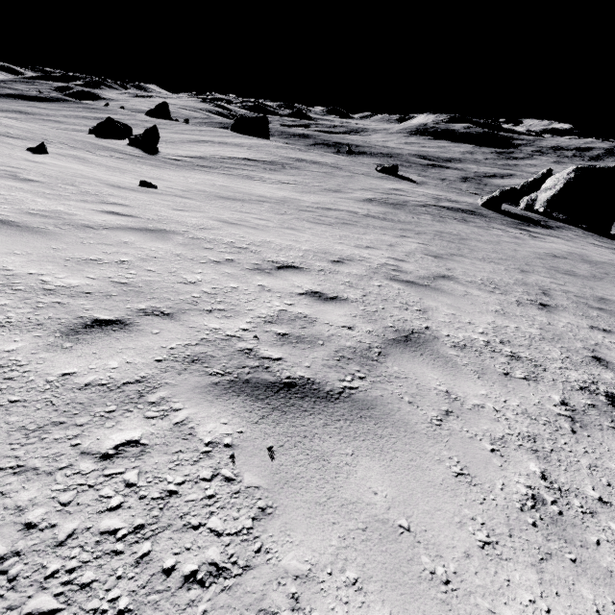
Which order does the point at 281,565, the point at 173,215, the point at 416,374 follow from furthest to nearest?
1. the point at 173,215
2. the point at 416,374
3. the point at 281,565

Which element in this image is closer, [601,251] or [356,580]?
[356,580]

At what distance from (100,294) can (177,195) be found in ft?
28.3

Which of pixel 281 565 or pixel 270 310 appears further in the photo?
pixel 270 310

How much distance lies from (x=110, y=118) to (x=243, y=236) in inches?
1568

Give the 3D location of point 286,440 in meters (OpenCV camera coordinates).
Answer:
(-0.11, 0.71, 1.63)

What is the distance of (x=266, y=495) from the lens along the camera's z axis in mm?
1323

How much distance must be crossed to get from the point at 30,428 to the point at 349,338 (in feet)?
7.61

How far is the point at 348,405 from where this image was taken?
2053 millimetres

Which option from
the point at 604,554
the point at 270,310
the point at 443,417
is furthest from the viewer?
the point at 270,310

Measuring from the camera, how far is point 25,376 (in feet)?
5.09

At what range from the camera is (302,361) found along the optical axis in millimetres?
2400

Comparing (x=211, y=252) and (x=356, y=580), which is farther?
(x=211, y=252)

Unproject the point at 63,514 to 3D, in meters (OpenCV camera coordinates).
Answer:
(-0.84, 0.71, 1.06)

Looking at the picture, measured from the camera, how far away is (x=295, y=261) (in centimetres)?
505

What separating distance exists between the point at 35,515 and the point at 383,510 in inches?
52.8

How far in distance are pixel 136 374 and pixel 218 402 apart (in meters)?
0.50

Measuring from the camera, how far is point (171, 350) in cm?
207

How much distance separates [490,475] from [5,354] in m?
2.82

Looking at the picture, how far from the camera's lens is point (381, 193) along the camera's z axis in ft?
81.8

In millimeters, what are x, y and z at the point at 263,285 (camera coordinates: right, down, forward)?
(-528, -261, 3711)

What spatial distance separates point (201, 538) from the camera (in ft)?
3.63

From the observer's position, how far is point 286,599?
3.33 feet
